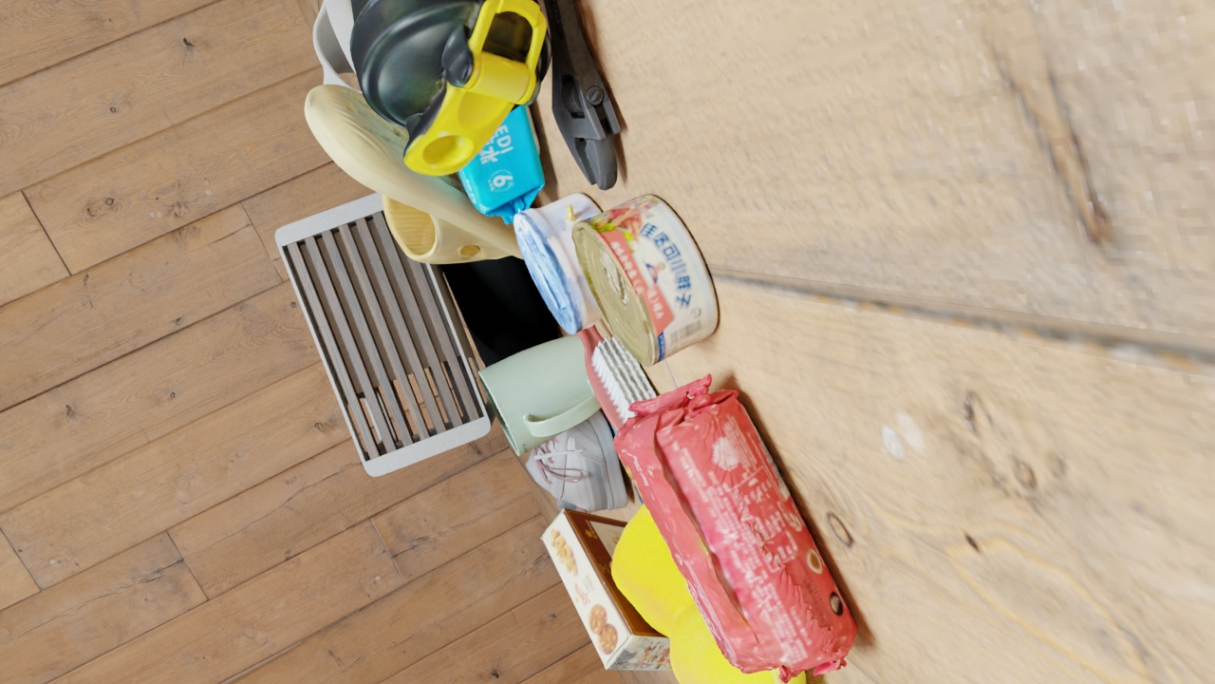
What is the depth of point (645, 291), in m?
0.44
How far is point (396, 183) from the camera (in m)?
0.64
